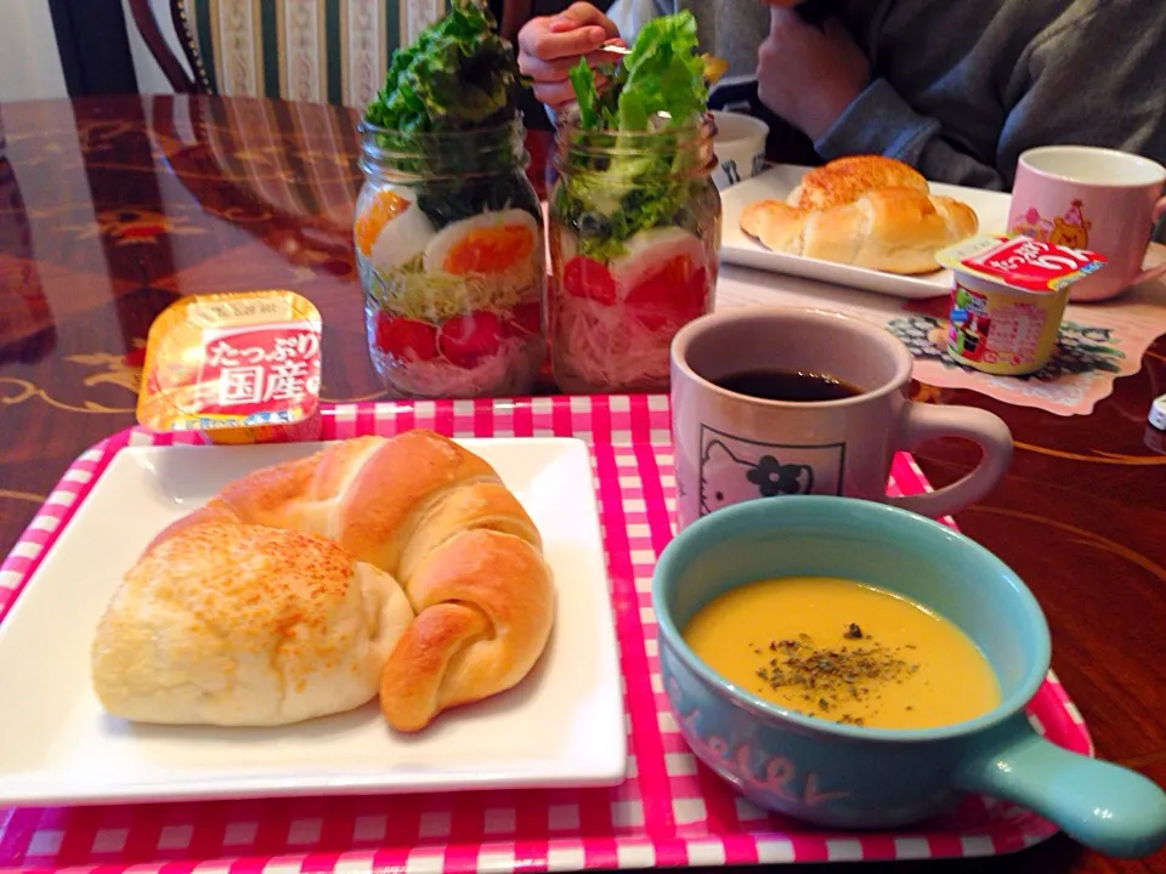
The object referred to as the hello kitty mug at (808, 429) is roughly 12.6 cm long.
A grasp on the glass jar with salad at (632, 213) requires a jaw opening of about 7.2 cm.
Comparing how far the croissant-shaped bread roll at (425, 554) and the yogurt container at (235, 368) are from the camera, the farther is the yogurt container.
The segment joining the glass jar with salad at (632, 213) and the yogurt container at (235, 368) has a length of 19.1 cm.
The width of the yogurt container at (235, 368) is 6.5 cm.
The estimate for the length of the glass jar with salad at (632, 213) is 16.2 cm.
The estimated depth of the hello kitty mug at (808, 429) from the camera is 50.3 cm.
